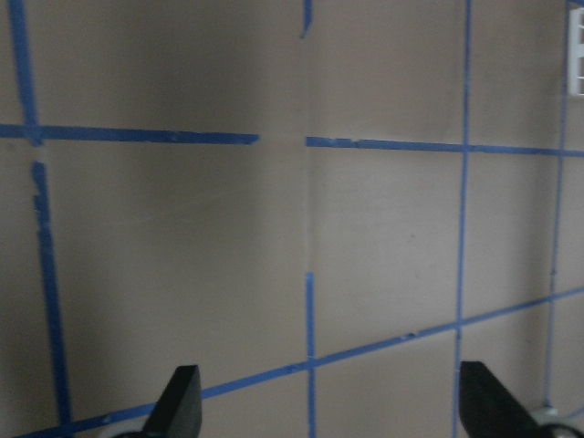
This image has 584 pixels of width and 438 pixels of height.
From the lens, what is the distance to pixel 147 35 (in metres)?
0.34

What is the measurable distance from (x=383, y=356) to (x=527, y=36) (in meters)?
0.49

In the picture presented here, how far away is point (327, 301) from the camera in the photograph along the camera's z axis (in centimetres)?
47.1

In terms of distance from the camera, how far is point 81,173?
1.090 ft

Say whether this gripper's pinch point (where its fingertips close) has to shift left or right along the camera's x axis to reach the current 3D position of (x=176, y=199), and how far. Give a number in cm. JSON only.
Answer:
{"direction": "left", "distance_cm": 11.6}

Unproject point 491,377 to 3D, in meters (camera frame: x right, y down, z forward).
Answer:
(0.061, 0.049, 0.131)

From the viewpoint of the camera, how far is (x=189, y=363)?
0.40m

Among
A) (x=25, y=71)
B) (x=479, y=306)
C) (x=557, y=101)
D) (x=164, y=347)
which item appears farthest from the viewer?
(x=557, y=101)

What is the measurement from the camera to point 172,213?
0.37 meters

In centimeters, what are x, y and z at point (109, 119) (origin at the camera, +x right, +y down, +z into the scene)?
(-14.8, -8.1, 33.8)

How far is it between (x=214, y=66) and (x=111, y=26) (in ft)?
0.28

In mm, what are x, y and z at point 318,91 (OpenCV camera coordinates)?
(25, -133, 434)

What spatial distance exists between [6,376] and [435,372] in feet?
1.63

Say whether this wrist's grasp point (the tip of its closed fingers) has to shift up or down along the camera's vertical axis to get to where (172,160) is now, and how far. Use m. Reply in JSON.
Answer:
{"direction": "up", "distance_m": 0.110}

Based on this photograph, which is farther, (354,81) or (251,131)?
(354,81)

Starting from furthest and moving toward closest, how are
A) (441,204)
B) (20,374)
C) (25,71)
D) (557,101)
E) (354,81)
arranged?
(557,101) > (441,204) > (354,81) > (20,374) > (25,71)

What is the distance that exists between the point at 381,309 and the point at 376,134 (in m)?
0.21

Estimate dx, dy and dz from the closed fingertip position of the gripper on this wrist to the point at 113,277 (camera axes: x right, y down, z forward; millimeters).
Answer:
(-164, -10, 194)

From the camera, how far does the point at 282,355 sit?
1.476 ft

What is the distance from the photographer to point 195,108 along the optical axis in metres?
0.37

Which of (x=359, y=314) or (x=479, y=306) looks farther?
(x=479, y=306)

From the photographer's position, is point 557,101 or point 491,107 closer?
point 491,107

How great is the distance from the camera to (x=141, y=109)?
34.9 cm

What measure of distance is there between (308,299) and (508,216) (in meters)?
0.36

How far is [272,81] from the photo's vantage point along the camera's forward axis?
406 mm

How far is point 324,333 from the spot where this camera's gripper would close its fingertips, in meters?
0.32

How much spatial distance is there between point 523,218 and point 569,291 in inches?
8.29
